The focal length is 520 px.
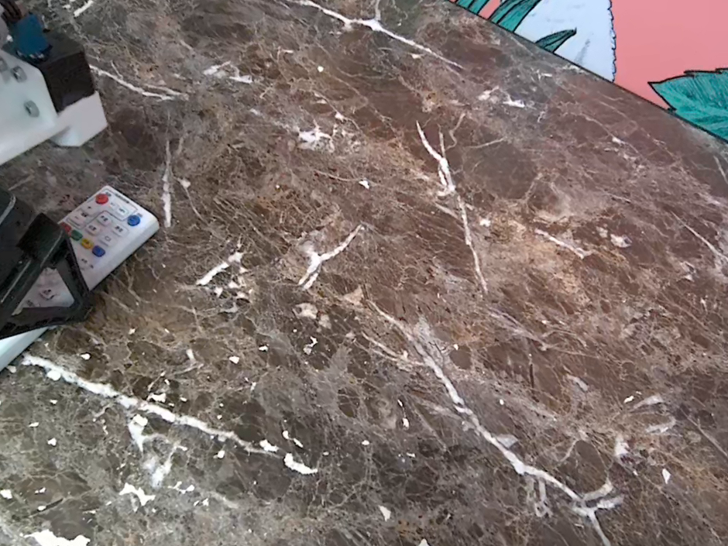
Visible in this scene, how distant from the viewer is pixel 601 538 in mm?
299

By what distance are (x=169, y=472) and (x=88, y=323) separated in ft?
0.38

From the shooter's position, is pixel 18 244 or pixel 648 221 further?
pixel 648 221

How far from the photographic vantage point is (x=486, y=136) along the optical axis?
0.48 metres

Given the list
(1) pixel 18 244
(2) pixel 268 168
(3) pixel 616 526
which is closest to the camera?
(1) pixel 18 244

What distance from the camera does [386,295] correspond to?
1.241ft

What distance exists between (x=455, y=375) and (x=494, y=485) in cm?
7.1

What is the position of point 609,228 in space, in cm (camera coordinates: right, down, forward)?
(20.0, -3.1, 43.5)

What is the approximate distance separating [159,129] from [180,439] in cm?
25.4

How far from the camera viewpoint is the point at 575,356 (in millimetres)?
365

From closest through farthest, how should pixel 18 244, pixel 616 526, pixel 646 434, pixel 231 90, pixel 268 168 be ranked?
pixel 18 244
pixel 616 526
pixel 646 434
pixel 268 168
pixel 231 90

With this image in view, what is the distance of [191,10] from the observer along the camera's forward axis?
0.54m

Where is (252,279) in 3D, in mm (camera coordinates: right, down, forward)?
(-80, 7, 375)

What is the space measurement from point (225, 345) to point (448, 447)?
158mm

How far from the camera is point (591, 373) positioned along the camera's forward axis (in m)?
0.36

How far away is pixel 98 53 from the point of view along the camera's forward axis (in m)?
0.49

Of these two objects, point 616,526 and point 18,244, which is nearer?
point 18,244

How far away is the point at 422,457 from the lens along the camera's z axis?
31.6 centimetres

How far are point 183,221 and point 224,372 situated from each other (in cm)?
12.3

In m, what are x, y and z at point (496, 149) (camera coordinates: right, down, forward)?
(0.116, -0.097, 0.472)

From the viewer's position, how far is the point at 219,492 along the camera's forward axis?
0.961ft

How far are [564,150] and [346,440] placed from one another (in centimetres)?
31.8

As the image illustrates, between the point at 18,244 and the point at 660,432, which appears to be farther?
the point at 660,432
